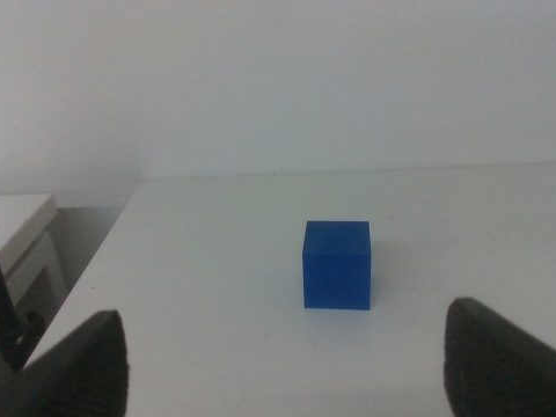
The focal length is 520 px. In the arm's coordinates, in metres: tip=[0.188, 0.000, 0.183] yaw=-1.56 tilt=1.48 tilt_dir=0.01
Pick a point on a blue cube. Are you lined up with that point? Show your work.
Blue cube: pixel (336, 253)
Where the gripper would land if it went straight down: below the picture
Gap right in the picture ≈ 0.039 m
Gap up in the picture ≈ 0.238 m
Picture right, in the arm's axes = (cos(yaw), sin(yaw)) = (cos(-1.56), sin(-1.56)) = (0.011, -1.000)
Picture up, in the arm's axes = (-sin(yaw), cos(yaw)) = (1.000, 0.011)
Move = gap right × picture right + gap up × picture up = 0.039 × (0.011, -1.000) + 0.238 × (1.000, 0.011) = (0.238, -0.036) m
Goal = tip + move = (0.188, 0.000) + (0.238, -0.036) = (0.426, -0.036) m
Distance to move = √(0.238² + (-0.036)²) = 0.241 m
Lined up (within 0.02 m)? 0.241 ≥ 0.02, so no
